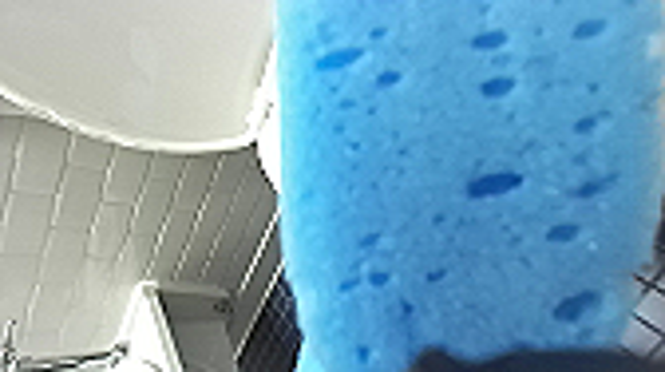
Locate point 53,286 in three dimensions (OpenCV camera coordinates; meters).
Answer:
(-0.649, 0.236, 0.826)

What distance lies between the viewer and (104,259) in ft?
2.839

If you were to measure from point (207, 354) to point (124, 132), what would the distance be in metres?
0.790

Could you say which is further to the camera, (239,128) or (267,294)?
(267,294)

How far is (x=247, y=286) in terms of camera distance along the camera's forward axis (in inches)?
46.96

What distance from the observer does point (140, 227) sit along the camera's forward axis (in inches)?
34.59

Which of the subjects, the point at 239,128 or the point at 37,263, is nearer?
the point at 239,128

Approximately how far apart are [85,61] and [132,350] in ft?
2.582

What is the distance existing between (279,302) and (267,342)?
14.7 centimetres

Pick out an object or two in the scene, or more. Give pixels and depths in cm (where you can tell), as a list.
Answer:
- toilet (128, 61): 47.1 cm
- sponge (457, 180)

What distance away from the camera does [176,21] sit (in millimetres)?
484

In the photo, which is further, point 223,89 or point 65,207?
point 65,207

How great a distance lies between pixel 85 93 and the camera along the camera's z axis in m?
0.454

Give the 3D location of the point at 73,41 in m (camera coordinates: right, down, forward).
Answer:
(-0.320, -0.189, 0.440)

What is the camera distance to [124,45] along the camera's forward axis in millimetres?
465

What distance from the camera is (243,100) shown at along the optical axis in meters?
0.545

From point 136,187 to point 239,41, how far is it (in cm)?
49.5

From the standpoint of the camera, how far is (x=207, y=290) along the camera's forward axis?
42.37 inches
